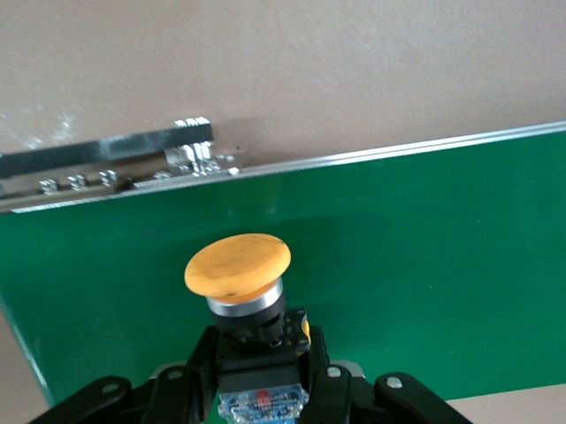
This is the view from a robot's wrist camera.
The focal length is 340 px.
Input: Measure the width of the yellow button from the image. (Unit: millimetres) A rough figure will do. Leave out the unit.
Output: 42
